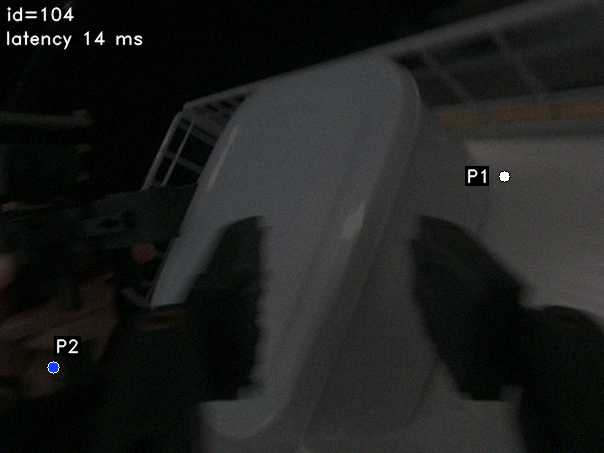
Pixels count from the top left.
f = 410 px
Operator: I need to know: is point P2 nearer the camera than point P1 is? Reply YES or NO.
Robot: YES
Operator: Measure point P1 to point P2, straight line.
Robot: 38.0 centimetres
